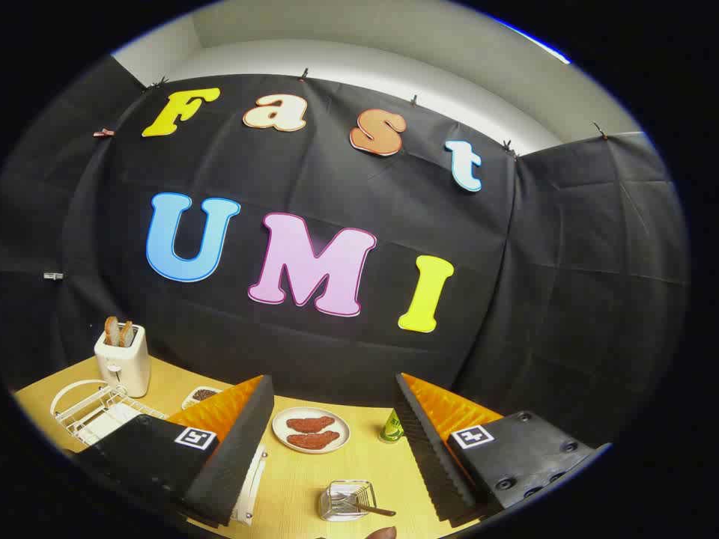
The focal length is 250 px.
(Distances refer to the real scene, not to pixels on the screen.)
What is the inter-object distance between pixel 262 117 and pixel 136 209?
0.563 meters

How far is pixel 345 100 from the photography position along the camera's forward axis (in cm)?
69.8

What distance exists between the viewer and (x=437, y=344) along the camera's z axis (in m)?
0.850

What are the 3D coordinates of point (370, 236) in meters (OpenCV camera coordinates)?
(0.034, -0.116, 0.753)

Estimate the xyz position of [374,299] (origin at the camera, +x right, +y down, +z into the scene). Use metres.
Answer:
(0.049, 0.109, 0.770)

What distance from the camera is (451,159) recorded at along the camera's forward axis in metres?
0.832

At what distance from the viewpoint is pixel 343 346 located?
29.32 inches

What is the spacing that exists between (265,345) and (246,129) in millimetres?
817

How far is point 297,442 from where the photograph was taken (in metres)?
0.408

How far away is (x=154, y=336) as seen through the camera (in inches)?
23.10

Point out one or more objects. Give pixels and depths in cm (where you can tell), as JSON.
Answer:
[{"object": "white plate", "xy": [336, 433], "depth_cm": 48.0}, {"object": "white wire dish rack", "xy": [106, 412]}, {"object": "white toaster", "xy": [122, 361]}, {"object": "wooden table", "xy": [302, 487]}, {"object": "green can", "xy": [389, 427], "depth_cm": 47.8}, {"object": "small wire basket", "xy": [345, 500]}]

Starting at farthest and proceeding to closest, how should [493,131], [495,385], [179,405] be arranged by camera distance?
[493,131] → [495,385] → [179,405]

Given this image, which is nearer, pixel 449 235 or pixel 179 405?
pixel 179 405

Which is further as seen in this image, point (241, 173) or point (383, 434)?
point (241, 173)

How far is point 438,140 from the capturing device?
81.3 cm

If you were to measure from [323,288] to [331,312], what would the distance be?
0.088 m

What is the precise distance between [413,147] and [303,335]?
838mm

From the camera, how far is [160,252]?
22.98 inches
